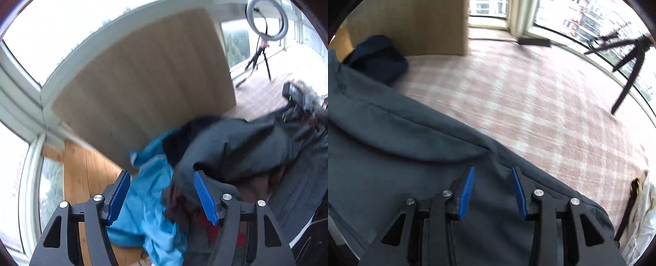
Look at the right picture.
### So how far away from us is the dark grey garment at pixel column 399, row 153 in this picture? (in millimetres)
132 mm

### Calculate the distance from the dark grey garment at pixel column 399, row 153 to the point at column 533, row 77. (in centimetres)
23.9 cm

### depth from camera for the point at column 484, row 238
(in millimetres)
109 mm

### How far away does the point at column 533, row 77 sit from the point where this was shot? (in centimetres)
19.5 cm

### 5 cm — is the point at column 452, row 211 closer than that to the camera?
nope

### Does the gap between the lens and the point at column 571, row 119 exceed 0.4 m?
nope

